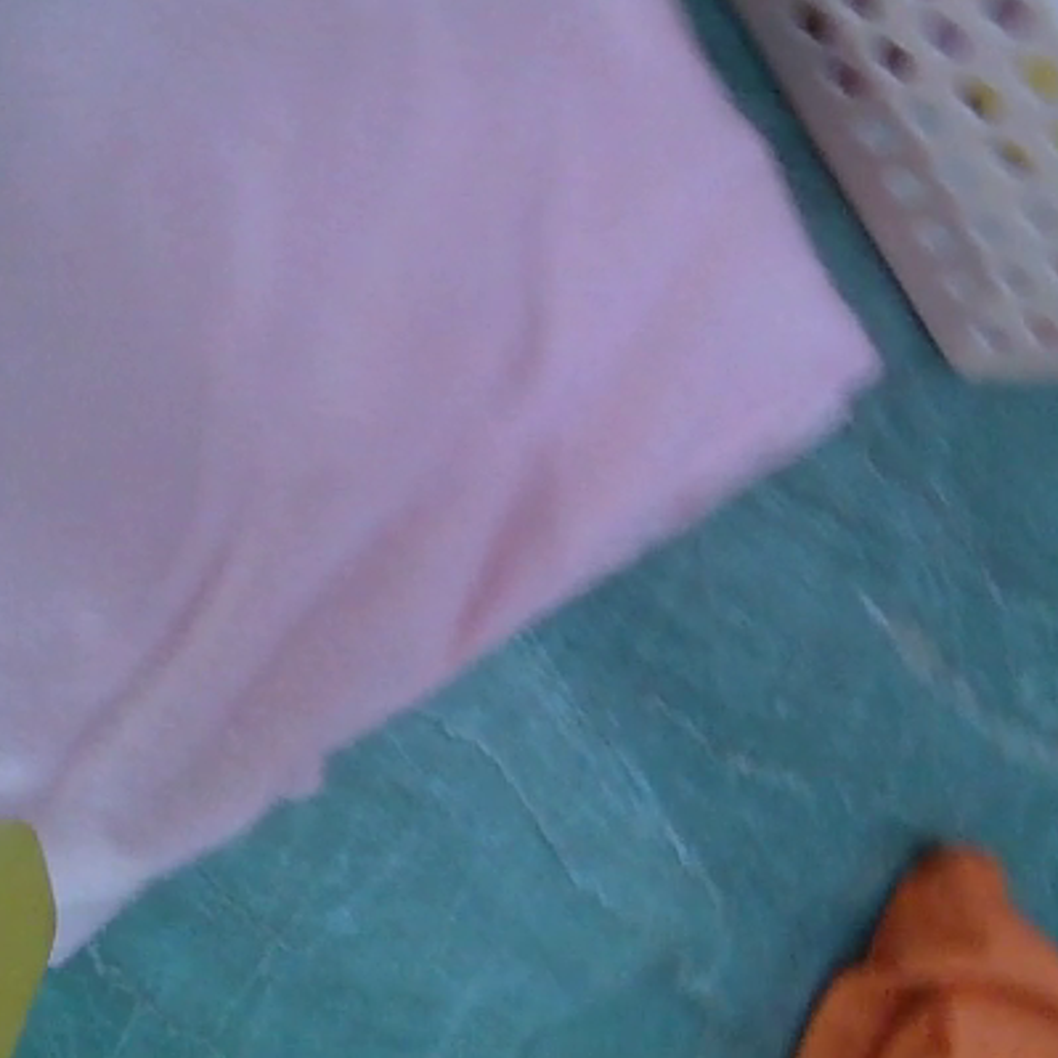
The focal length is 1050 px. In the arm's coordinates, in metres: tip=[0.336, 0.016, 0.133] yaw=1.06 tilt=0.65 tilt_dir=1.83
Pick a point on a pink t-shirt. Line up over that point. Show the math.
Pink t-shirt: pixel (189, 298)
Where the gripper would land: (299, 664)
Offset right in the picture ≈ -0.017 m
Offset up in the picture ≈ 0.061 m
Picture right, in the arm's axes = (cos(yaw), sin(yaw)) = (cos(1.06), sin(1.06)) = (0.489, 0.872)
Picture up, in the arm's axes = (-sin(yaw), cos(yaw)) = (-0.872, 0.489)
Move = offset right × picture right + offset up × picture up = -0.017 × (0.489, 0.872) + 0.061 × (-0.872, 0.489) = (-0.062, 0.015) m
Target = tip + move = (0.336, 0.016) + (-0.062, 0.015) = (0.274, 0.031) m
Length of the move = √((-0.062)² + 0.015²) = 0.064 m
Already lined up (within 0.02 m)? 0.064 ≥ 0.02, so no
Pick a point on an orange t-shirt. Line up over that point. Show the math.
Orange t-shirt: pixel (950, 1003)
Where the gripper would land: (299, 664)
Offset right in the picture ≈ 0.158 m
Offset up in the picture ≈ -0.102 m
Picture right, in the arm's axes = (cos(yaw), sin(yaw)) = (cos(1.06), sin(1.06)) = (0.489, 0.872)
Picture up, in the arm's axes = (-sin(yaw), cos(yaw)) = (-0.872, 0.489)
Move = offset right × picture right + offset up × picture up = 0.158 × (0.489, 0.872) + (-0.102) × (-0.872, 0.489) = (0.166, 0.088) m
Target = tip + move = (0.336, 0.016) + (0.166, 0.088) = (0.502, 0.104) m
Length of the move = √(0.166² + 0.088²) = 0.188 m
Already lined up (within 0.02 m)? 0.188 ≥ 0.02, so no
